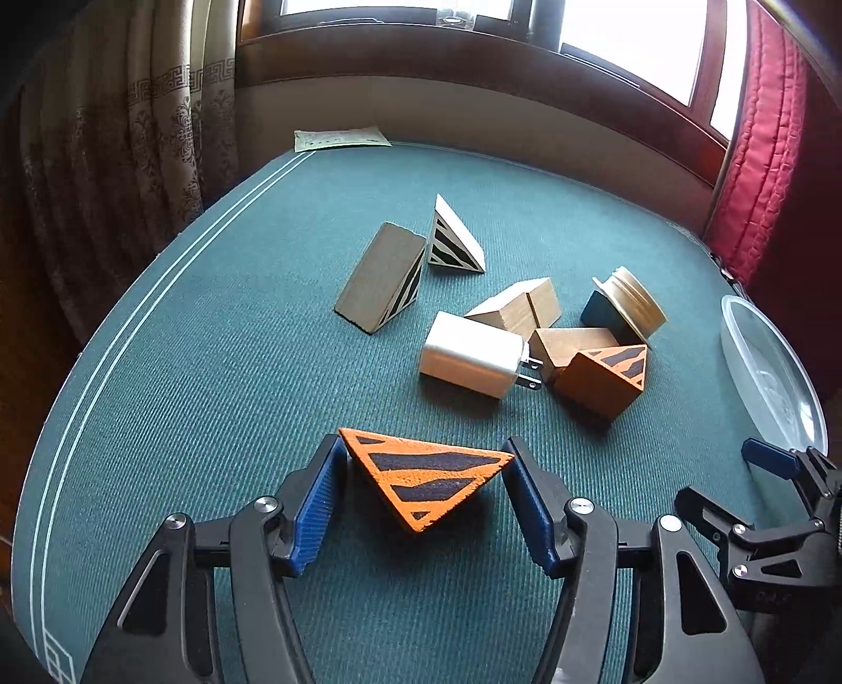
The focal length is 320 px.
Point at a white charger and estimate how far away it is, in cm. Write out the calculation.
Position in the image: (472, 354)
Edge pixels: (474, 390), (494, 327)
Size in the image = sqrt((494 - 474)**2 + (390 - 327)**2) = 66 px
Real size ~ 3.1 cm
Depth = focal length * real size / size in the image = 320 * 3.1 / 66 = 15.0 cm
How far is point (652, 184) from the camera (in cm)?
47.1
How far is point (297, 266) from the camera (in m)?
0.199
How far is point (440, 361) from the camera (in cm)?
14.3
